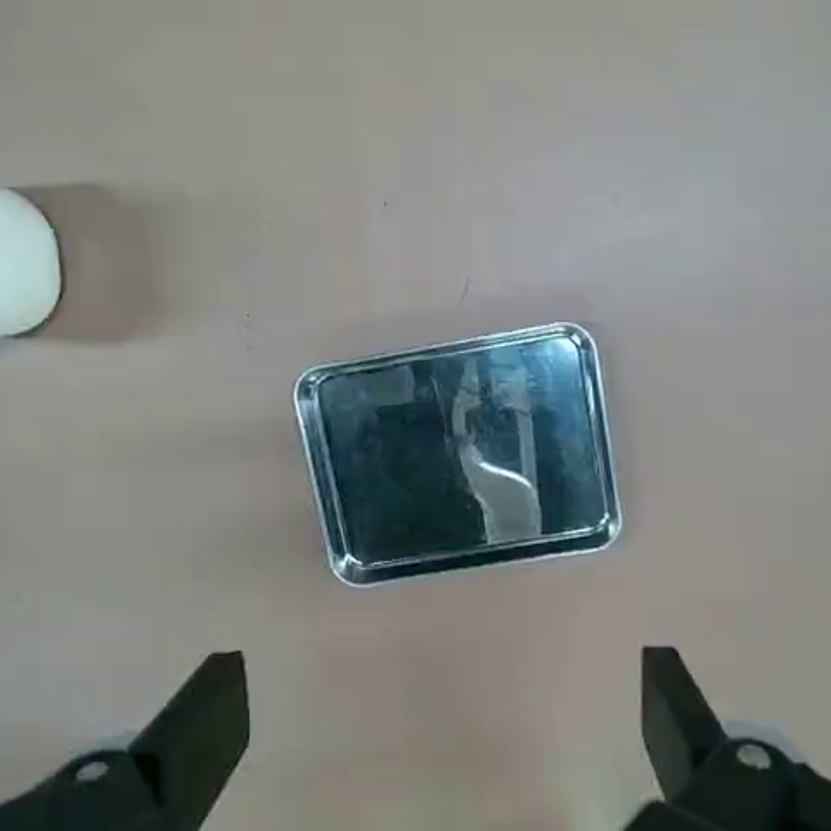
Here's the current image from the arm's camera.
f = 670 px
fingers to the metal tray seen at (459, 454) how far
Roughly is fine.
Approximately 44 cm
